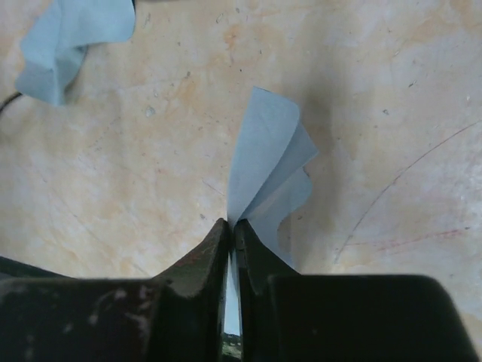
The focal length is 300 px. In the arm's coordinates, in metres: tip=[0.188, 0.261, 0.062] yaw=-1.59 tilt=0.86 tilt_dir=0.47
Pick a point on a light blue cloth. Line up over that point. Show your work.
Light blue cloth: pixel (71, 24)
Spot straight below the gripper: (271, 204)
Gap right in the picture ≈ -0.152 m
Gap up in the picture ≈ 0.127 m
Picture right, in the arm's axes = (cos(yaw), sin(yaw)) = (cos(-1.59), sin(-1.59)) = (-0.019, -1.000)
Picture up, in the arm's axes = (-sin(yaw), cos(yaw)) = (1.000, -0.019)
Move = gap right * picture right + gap up * picture up = -0.152 * (-0.019, -1.000) + 0.127 * (1.000, -0.019) = (0.130, 0.150) m
Goal = tip + move = (0.188, 0.261) + (0.130, 0.150) = (0.318, 0.411) m
Distance to move = sqrt(0.130^2 + 0.150^2) = 0.198 m
Lined up already (within 0.02 m)? 0.198 >= 0.02, so no
